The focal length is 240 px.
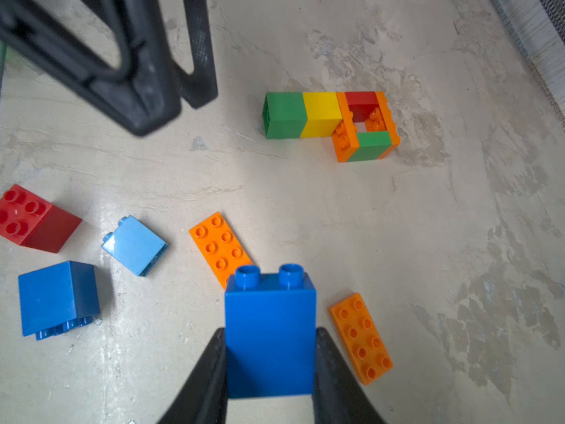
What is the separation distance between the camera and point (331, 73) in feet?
1.028

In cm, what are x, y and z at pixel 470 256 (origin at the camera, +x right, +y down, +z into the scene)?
(21.2, 4.7, 28.2)

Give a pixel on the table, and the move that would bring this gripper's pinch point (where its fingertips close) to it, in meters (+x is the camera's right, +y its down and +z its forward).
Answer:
(448, 220), offset (0.198, -0.041, 0.194)

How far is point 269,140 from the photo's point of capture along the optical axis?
26.5 centimetres

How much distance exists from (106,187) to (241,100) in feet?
0.534

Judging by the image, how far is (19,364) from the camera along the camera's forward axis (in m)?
0.166

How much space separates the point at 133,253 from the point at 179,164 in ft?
0.296

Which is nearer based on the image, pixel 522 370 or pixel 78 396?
pixel 78 396

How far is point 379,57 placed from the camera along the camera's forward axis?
0.342 meters

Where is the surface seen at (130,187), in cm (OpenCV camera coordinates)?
(-14.4, -2.2, 21.7)

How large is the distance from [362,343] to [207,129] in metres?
0.247

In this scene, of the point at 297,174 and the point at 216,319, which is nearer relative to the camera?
the point at 216,319

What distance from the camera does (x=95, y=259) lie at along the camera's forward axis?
195 millimetres

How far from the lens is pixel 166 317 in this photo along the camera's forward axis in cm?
19.6

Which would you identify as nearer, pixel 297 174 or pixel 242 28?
pixel 297 174

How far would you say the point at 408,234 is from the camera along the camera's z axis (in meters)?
0.272

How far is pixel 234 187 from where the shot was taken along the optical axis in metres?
0.241

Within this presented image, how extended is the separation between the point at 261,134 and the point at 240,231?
0.347 feet
